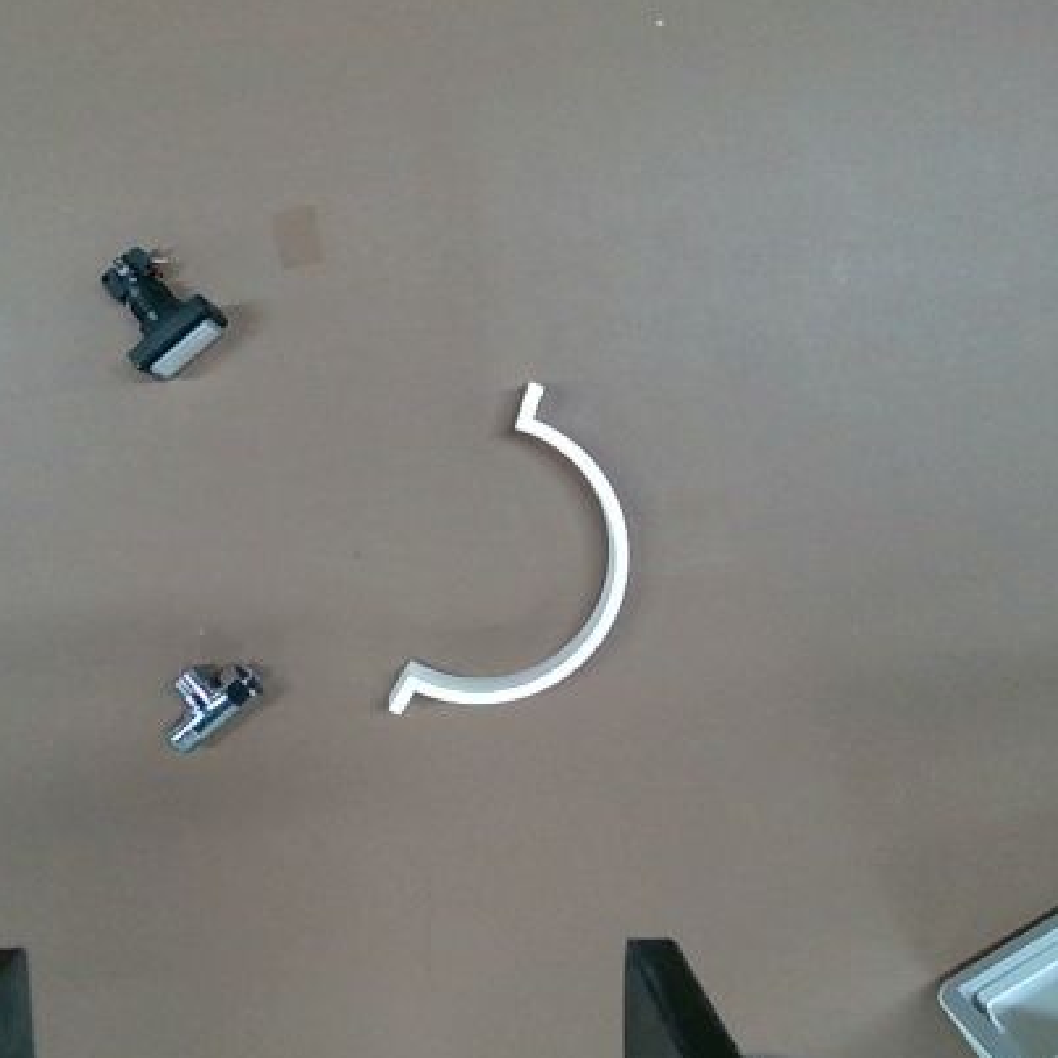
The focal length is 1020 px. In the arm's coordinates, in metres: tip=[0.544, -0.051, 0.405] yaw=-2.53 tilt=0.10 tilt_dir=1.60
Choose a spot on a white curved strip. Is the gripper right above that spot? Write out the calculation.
White curved strip: at (421, 678)
Going straight down, the gripper lands at: (419, 570)
Error right in the picture ≈ 0.000 m
Error up in the picture ≈ -0.057 m
Picture right, in the arm's axes = (cos(yaw), sin(yaw)) = (cos(-2.53), sin(-2.53)) = (-0.819, -0.574)
Picture up, in the arm's axes = (-sin(yaw), cos(yaw)) = (0.574, -0.819)
Move = error right × picture right + error up × picture up = 0.000 × (-0.819, -0.574) + (-0.057) × (0.574, -0.819) = (-0.033, 0.047) m
New position = tip + move = (0.544, -0.051) + (-0.033, 0.047) = (0.511, -0.004) m
Length of the move = √((-0.033)² + 0.047²) = 0.057 m
Lined up (within 0.02 m)? 0.057 ≥ 0.02, so no
